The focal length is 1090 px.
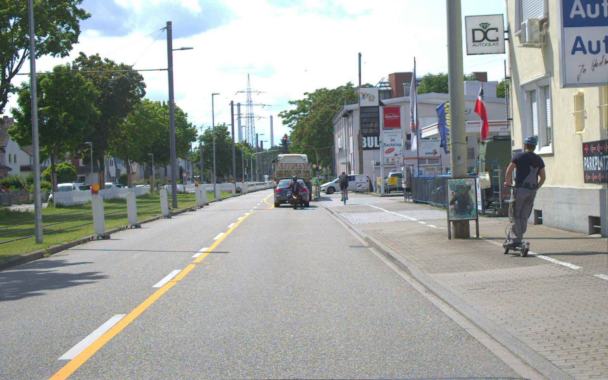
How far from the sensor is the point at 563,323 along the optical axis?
34.6ft

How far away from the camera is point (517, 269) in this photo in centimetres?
1612

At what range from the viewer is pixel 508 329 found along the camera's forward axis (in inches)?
412

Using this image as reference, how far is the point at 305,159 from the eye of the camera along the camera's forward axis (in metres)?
75.7

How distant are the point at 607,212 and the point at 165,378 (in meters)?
14.4

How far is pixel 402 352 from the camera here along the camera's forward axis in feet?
29.6

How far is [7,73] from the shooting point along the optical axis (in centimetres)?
5184

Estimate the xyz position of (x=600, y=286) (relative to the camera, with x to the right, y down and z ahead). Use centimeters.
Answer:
(368, 122, 1336)

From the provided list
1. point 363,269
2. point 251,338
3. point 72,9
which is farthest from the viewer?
point 72,9

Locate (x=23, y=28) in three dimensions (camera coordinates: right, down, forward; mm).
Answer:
(-13640, -7686, 53226)

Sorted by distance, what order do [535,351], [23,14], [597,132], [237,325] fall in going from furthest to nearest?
[23,14] > [597,132] > [237,325] > [535,351]

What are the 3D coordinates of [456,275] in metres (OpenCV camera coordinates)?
(2.26, 1.29, 15.84)

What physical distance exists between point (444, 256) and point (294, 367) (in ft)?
34.6

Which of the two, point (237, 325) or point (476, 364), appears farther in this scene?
point (237, 325)

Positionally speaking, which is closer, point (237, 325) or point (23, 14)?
point (237, 325)

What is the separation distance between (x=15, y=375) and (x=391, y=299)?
6.15m

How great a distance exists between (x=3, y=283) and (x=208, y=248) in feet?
22.7

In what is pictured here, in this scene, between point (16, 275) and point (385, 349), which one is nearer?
point (385, 349)

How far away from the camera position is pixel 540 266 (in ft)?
52.9

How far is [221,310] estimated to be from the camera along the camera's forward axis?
12063 mm

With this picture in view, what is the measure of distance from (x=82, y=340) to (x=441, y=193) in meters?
36.7

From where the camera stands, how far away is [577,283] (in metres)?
13.7

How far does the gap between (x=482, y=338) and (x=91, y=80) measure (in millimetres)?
64943
